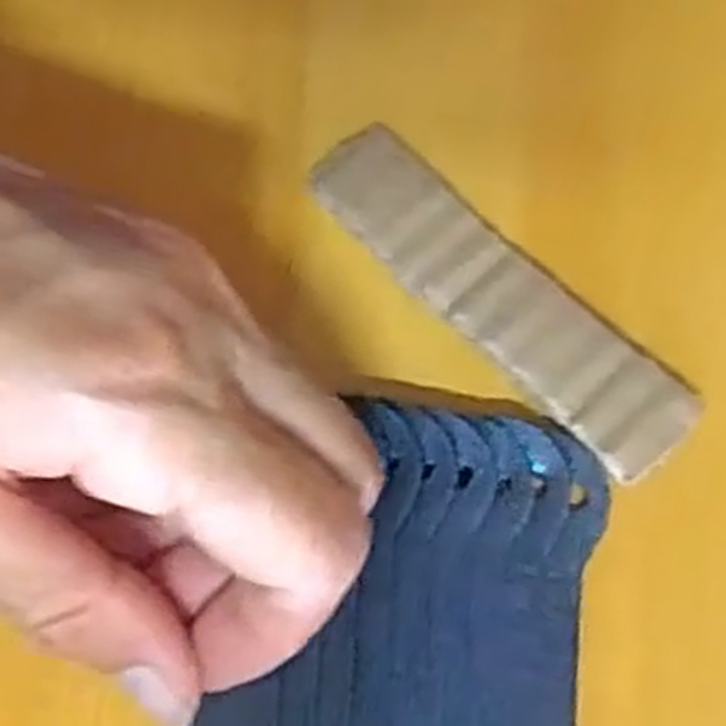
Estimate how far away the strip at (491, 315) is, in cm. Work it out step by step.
Edges: (336, 144), (672, 451)
Real size ≈ 8.9 cm
Size in pixels = √((672 - 336)² + (451 - 144)²) = 455 px
Focal length ≈ 1230 px
Distance = focal length × real size / size in pixels = 1230 × 8.9 / 455 = 24.1 cm
